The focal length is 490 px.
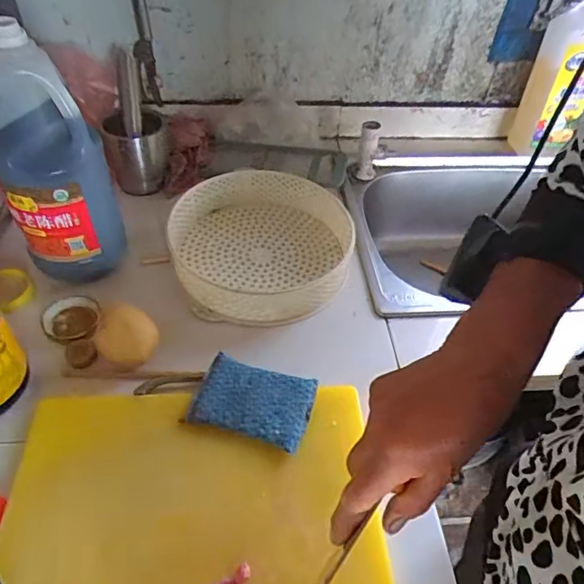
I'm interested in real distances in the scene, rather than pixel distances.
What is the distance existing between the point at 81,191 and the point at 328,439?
1.260 feet

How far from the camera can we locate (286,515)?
0.421 meters

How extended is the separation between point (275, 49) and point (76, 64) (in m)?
0.325

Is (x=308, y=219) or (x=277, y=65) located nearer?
(x=308, y=219)

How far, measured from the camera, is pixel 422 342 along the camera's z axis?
61.7 cm

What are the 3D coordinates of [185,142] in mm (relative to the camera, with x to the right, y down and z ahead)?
(-187, -263, 857)

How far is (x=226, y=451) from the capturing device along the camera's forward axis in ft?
1.512

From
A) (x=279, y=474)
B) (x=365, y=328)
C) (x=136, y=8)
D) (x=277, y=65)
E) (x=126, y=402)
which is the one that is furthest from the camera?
(x=277, y=65)

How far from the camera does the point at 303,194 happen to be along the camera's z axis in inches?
28.83

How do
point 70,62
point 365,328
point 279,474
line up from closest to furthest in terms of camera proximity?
point 279,474, point 365,328, point 70,62

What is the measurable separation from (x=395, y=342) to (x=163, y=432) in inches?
11.94

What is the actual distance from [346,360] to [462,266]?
28.1cm

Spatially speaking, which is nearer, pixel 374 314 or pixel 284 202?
pixel 374 314

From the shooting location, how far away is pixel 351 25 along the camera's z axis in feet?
2.622

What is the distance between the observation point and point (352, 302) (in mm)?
622

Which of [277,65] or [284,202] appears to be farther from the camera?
[277,65]

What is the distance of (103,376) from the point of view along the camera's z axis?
54.0 centimetres

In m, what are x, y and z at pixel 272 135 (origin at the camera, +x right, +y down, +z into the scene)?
(-0.035, -0.283, 0.879)

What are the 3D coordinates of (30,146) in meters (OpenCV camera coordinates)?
(-0.267, -0.149, 0.498)

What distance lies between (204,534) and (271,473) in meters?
0.076

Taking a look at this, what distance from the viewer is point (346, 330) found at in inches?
24.47

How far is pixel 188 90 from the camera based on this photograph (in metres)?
0.877

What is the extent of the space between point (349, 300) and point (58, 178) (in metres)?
0.363
